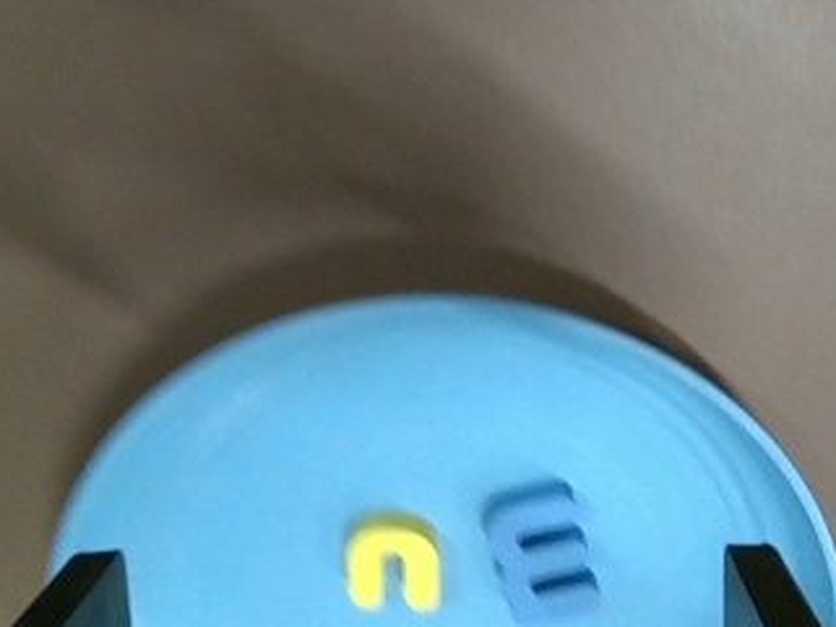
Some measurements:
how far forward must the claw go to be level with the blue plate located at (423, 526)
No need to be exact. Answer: Approximately 9 cm.
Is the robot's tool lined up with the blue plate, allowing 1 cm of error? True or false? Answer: False.
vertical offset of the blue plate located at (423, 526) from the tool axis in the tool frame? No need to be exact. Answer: 3 cm down.
